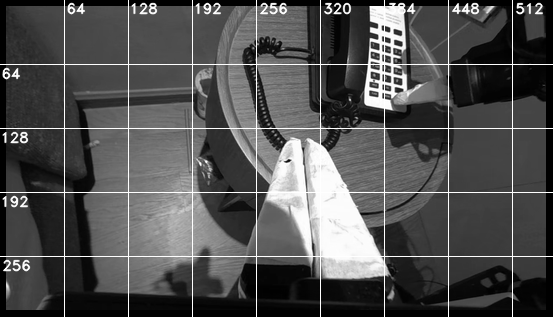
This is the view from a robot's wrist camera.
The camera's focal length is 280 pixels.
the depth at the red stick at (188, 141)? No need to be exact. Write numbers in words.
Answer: Ninety-two centimetres
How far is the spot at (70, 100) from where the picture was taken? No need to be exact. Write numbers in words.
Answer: Sixty-six centimetres
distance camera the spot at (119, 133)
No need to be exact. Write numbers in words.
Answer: Eighty-six centimetres
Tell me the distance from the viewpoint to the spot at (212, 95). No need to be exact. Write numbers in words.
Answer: Thirty-seven centimetres
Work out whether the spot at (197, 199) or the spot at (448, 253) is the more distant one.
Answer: The spot at (448, 253)
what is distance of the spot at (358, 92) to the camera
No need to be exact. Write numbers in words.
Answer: Thirty-five centimetres
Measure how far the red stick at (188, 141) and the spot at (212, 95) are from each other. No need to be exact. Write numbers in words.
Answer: Sixty centimetres
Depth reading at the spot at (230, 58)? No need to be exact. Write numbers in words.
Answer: Thirty-seven centimetres
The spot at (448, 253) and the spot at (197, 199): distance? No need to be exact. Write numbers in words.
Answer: Ninety-four centimetres
